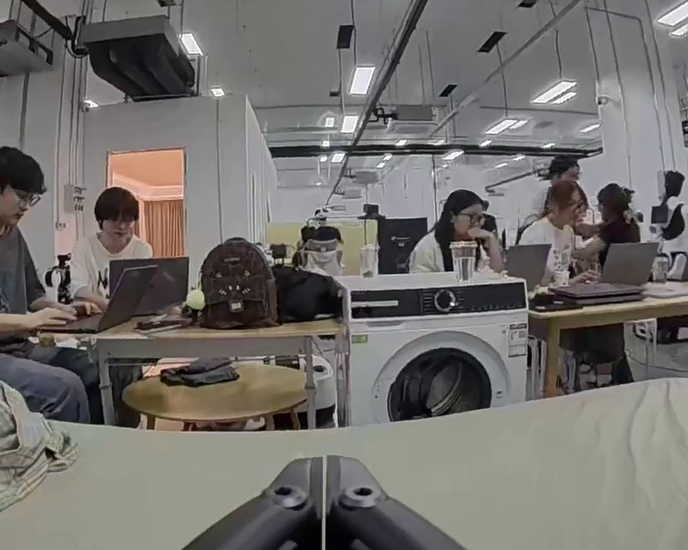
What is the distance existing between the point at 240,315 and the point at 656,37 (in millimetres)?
7327

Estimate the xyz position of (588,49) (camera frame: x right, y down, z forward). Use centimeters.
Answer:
(381.2, -340.0, 628.3)

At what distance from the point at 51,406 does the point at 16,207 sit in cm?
69.5

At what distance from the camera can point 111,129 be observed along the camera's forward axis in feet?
18.933

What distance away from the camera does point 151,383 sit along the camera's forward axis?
6.186ft

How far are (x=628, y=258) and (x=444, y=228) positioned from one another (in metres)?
0.874

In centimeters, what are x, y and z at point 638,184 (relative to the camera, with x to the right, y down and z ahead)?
(402.3, -117.5, 572.7)

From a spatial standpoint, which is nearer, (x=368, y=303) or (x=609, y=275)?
(x=368, y=303)

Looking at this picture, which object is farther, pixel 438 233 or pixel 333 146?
pixel 333 146

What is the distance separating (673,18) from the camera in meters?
4.076

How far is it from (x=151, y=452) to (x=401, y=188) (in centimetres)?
766.9

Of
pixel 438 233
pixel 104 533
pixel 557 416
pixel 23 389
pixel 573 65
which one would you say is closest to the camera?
pixel 104 533

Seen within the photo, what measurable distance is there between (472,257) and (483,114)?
7859 millimetres

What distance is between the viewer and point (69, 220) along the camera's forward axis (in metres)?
5.465

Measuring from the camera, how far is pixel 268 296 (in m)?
1.469

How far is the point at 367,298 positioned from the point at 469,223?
0.991 meters

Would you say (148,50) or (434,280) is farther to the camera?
(148,50)

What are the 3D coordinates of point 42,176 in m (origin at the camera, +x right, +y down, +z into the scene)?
(-1.069, -0.340, 1.468)

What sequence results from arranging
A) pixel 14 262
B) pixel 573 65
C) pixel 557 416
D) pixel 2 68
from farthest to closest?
pixel 573 65 → pixel 2 68 → pixel 14 262 → pixel 557 416

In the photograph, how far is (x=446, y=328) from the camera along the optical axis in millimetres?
1452

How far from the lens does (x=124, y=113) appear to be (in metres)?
5.798

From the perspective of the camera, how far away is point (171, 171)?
6085 mm

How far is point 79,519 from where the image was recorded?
0.585 m
